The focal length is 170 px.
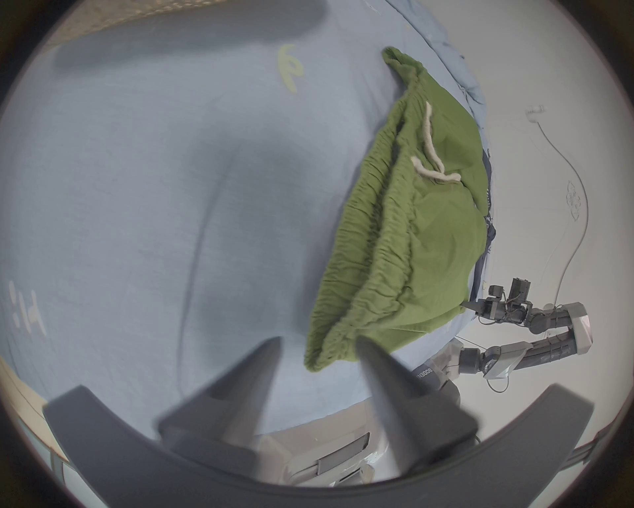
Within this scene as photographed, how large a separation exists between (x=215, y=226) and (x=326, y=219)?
66mm

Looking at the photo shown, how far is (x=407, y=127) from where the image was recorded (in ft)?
0.380

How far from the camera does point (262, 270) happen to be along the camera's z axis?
0.090 meters

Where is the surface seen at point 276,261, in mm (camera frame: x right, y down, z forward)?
(-23, 4, 95)

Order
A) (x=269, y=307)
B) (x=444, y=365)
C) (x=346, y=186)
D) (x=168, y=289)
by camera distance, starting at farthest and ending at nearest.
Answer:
(x=444, y=365) > (x=346, y=186) > (x=269, y=307) > (x=168, y=289)

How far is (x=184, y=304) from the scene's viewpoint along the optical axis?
70mm

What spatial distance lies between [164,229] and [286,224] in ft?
0.207

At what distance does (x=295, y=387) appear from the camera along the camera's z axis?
4.47 inches

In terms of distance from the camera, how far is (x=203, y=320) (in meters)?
0.076

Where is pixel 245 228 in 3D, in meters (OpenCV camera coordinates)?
(-0.037, -0.013, 0.083)

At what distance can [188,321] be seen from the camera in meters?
0.071

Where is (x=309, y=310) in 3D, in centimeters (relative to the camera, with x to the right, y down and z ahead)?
(-0.5, 3.7, 11.1)

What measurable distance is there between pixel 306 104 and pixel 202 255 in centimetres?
11.3

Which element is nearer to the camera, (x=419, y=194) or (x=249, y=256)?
(x=249, y=256)

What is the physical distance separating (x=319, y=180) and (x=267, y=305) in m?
0.082

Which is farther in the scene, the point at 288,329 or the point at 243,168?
the point at 288,329

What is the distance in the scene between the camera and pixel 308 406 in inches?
4.90

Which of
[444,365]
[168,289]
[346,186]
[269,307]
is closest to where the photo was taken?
[168,289]

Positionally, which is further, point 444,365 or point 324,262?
point 444,365

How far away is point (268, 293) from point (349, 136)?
0.125 metres

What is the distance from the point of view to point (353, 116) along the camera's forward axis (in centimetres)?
11.4

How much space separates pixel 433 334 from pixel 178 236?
0.393 metres

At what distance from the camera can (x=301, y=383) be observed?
11.6 cm
